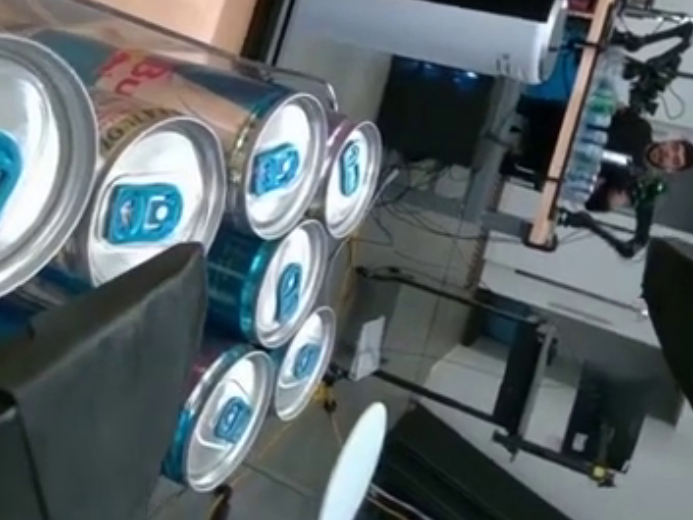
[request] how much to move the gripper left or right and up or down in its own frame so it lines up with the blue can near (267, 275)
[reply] Left 4.5 centimeters / down 6.2 centimeters
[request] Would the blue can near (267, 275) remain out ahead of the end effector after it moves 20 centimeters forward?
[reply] No
